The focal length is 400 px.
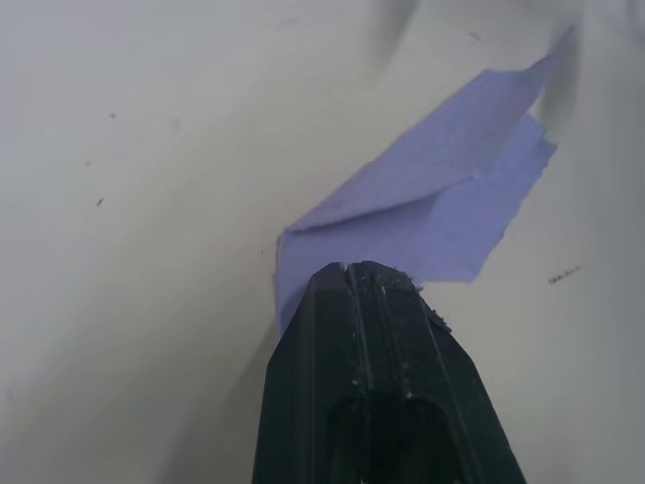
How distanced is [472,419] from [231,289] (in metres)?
0.064

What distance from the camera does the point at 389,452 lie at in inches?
2.19

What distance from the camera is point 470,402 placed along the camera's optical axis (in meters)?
0.059

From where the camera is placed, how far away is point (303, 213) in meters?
0.114

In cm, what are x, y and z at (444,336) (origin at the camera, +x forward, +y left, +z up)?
(6.7, -2.1, -1.6)

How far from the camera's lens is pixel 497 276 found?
0.118 m

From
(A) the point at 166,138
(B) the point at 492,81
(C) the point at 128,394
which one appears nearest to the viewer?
(C) the point at 128,394

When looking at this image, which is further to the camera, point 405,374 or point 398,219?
point 398,219

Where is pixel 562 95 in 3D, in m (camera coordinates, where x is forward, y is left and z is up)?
(0.167, -0.102, 0.062)

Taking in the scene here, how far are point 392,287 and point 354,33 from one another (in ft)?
0.406

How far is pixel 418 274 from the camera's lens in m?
0.107

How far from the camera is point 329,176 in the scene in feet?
0.400

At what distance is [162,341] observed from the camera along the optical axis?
0.094m

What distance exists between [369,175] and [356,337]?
67mm

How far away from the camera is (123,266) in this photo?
100mm

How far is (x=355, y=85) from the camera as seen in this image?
0.473 feet

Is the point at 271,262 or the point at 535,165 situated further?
the point at 535,165

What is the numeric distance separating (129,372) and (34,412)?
0.064 feet

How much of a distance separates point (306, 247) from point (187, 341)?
37mm

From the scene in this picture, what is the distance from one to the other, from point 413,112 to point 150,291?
0.106m

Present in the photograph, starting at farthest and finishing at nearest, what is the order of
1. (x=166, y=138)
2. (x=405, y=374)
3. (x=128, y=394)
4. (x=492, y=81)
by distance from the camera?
(x=492, y=81)
(x=166, y=138)
(x=128, y=394)
(x=405, y=374)

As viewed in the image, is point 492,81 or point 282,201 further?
point 492,81

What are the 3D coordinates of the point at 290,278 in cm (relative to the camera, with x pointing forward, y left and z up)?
(10.1, 0.8, -1.0)
